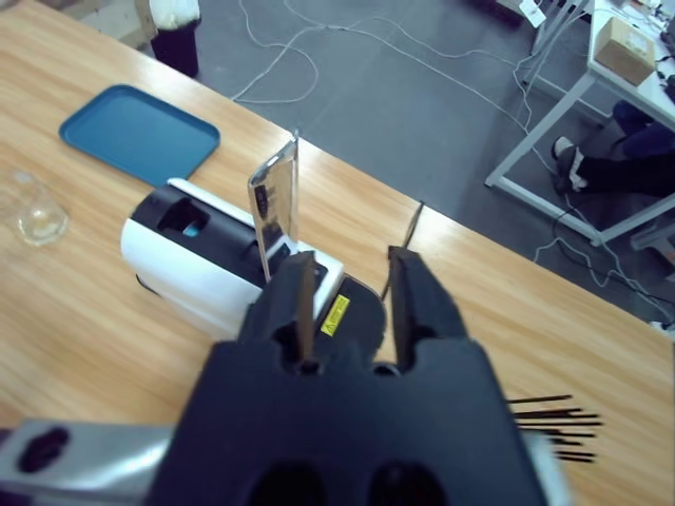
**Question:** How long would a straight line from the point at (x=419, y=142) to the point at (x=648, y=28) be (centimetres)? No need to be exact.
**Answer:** 128 cm.

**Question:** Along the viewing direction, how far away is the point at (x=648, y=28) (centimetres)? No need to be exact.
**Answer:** 151 cm.

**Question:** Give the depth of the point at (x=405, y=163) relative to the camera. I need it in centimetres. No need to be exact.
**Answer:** 175 cm.

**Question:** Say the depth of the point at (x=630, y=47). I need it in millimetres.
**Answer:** 1067 mm.

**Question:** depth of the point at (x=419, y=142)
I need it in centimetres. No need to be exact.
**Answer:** 185 cm.

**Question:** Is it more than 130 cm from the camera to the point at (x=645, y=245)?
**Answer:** Yes.

